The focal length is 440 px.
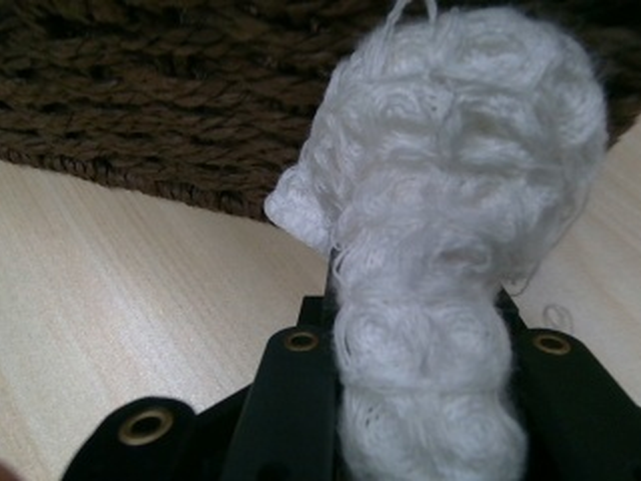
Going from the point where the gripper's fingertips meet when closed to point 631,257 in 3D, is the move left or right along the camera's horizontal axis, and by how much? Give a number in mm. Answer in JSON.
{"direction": "right", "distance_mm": 75}

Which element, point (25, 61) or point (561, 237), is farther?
point (561, 237)

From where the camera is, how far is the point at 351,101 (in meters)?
0.065

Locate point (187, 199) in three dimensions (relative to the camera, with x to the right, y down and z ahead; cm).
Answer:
(-4.1, -1.3, 13.8)

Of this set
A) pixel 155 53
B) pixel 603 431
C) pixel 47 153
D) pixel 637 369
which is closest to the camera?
pixel 603 431

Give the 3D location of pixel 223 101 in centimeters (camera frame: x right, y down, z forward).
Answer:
(-2.1, -3.0, 9.6)

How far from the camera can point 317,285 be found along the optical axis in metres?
0.127

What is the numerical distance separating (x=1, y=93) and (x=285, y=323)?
9.3cm

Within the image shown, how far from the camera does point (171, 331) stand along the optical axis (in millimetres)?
125

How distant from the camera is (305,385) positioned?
0.064 meters

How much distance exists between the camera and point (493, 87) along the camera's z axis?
2.12 inches

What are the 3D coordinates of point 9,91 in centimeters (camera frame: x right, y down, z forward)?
(-7.6, -3.7, 11.3)

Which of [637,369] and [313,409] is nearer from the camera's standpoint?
[313,409]

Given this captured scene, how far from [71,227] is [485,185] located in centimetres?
13.0

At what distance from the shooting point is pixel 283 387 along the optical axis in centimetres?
6.4

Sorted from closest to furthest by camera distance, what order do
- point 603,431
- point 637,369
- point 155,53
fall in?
point 603,431 → point 155,53 → point 637,369

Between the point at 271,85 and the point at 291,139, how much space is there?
0.035 feet

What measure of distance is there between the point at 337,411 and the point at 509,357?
1.08 inches

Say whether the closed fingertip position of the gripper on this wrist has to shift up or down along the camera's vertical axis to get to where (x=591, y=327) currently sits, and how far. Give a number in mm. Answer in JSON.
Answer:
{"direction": "down", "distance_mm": 18}

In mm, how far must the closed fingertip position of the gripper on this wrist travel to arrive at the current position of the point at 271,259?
39

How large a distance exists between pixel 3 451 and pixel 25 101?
89 millimetres

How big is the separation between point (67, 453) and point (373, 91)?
11.6 cm

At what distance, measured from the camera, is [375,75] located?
0.201ft

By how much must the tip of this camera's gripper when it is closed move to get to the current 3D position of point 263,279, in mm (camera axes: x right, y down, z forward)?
(-35, 5, 19)

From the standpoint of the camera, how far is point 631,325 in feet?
0.374

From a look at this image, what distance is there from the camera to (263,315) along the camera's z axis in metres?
0.125
